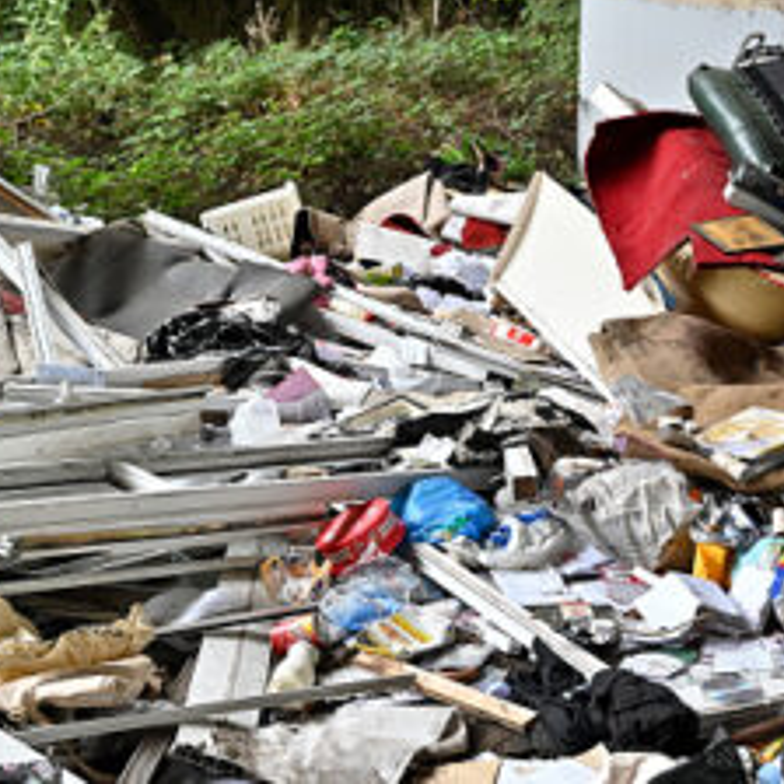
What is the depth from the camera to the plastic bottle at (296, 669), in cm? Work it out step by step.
Edge pixels: (268, 681), (317, 681)
True size across the view ≈ 12.2 cm
Apparent size = 317 - 268 = 49 px
Focal length ≈ 1280 px
Depth = focal length * true size / apparent size = 1280 * 12.2 / 49 = 318.7 cm
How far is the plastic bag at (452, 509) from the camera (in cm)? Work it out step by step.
Edge pixels: (395, 509), (494, 509)
True size across the view ≈ 29.9 cm
Apparent size = 494 - 395 = 99 px
Depth = focal length * true size / apparent size = 1280 * 29.9 / 99 = 386.6 cm
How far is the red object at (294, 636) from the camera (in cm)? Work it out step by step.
Edge pixels: (269, 641), (317, 626)
True size across the view ≈ 13.1 cm
Apparent size = sqrt((317 - 269)^2 + (641 - 626)^2) = 50 px
Depth = focal length * true size / apparent size = 1280 * 13.1 / 50 = 335.4 cm
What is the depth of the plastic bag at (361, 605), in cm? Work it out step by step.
Edge pixels: (316, 624), (412, 570)
True size across the view ≈ 30.3 cm
Apparent size = sqrt((412 - 316)^2 + (624 - 570)^2) = 110 px
Depth = focal length * true size / apparent size = 1280 * 30.3 / 110 = 352.6 cm
